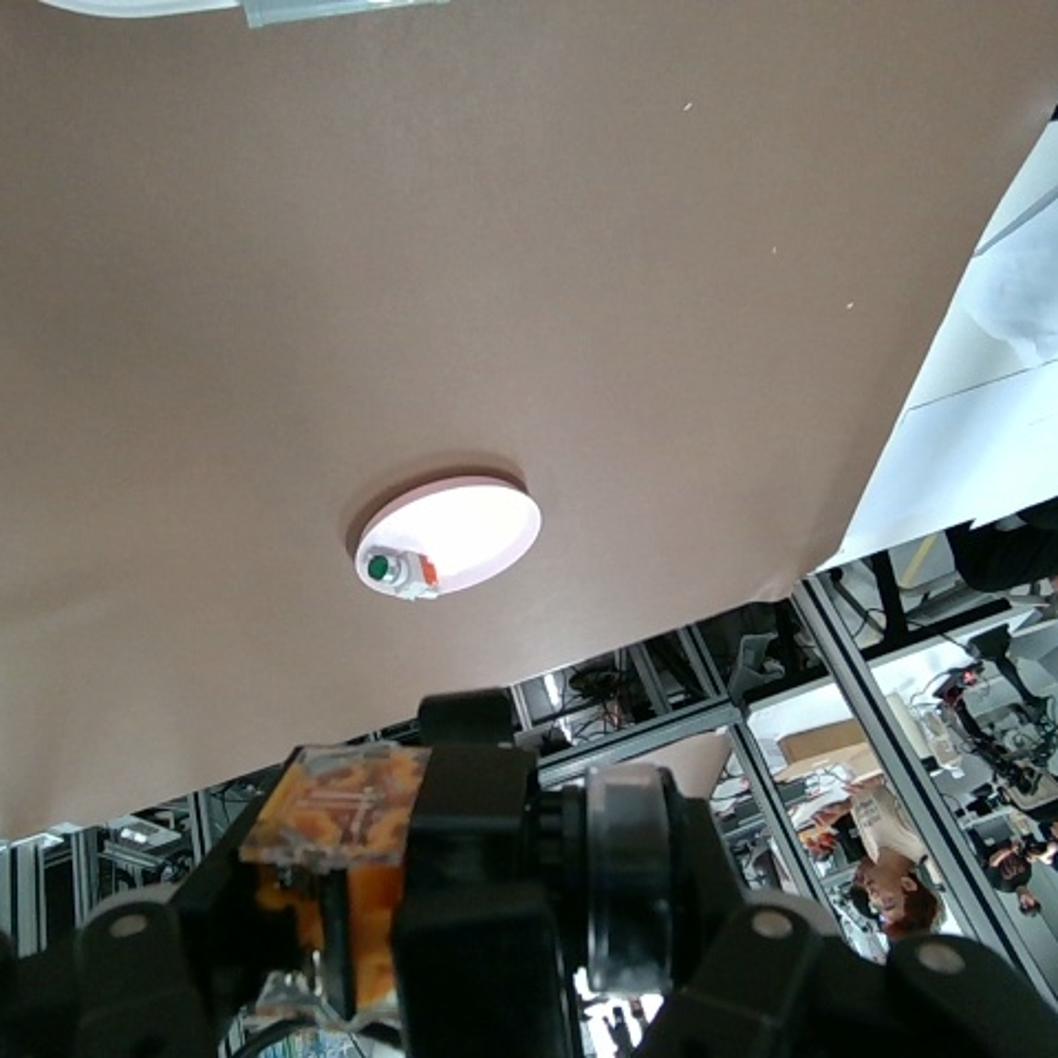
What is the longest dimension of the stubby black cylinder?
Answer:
33 mm
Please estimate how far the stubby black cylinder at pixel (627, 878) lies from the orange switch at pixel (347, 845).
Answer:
40 mm
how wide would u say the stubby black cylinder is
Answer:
12 mm
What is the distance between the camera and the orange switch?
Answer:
122 mm
